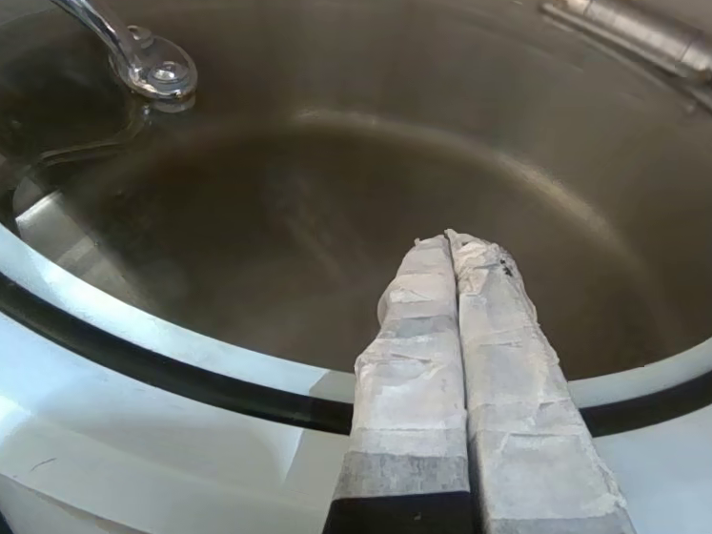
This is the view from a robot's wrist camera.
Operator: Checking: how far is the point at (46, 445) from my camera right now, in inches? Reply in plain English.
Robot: From the lens, the point at (46, 445) is about 4.0 in away.
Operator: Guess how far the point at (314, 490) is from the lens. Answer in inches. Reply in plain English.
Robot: The estimated depth of the point at (314, 490) from the camera is 4.0 in.
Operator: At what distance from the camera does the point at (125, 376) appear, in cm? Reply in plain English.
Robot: Along the camera's viewing axis, the point at (125, 376) is 11.0 cm out.
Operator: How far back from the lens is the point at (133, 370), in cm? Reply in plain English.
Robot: The depth of the point at (133, 370) is 11.1 cm.
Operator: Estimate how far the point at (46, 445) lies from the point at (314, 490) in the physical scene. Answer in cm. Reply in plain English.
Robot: distance from the point at (314, 490) to the point at (46, 445) is roughly 4.4 cm
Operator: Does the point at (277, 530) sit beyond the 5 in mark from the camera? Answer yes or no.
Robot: no
